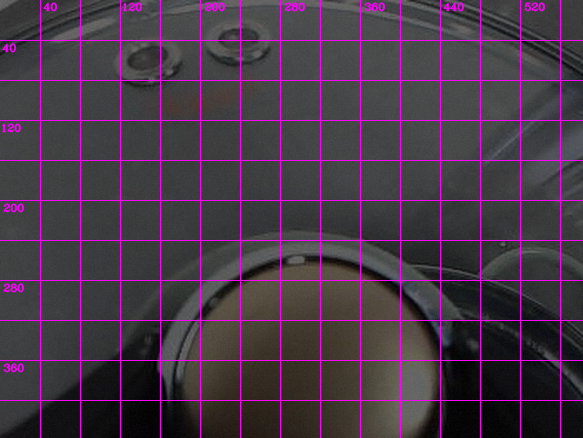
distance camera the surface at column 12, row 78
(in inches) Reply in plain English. The camera is 7.2 inches from the surface at column 12, row 78.
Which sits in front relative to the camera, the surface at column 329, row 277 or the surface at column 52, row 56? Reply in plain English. The surface at column 329, row 277 is closer.
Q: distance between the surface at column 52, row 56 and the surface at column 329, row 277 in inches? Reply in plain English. Around 4.2 inches, point to point.
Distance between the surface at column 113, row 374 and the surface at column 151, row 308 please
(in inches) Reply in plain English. Somewhere around 1.0 inches.
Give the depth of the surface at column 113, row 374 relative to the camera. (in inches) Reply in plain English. About 4.4 inches from the camera.
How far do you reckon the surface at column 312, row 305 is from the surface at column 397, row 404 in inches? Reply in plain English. ~0.7 inches
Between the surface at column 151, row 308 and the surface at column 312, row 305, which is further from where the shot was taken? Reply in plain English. The more distant is the surface at column 151, row 308.
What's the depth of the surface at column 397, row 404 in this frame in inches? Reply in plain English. I'd estimate 4.1 inches.
